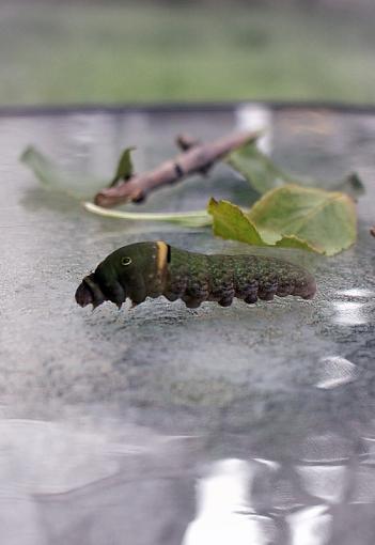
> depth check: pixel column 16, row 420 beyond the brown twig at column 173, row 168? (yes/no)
No
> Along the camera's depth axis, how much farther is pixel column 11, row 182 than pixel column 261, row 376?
99 millimetres
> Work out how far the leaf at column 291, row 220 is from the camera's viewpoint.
297 millimetres
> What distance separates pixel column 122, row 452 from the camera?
219 millimetres
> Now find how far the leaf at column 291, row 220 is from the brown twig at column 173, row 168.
49 millimetres
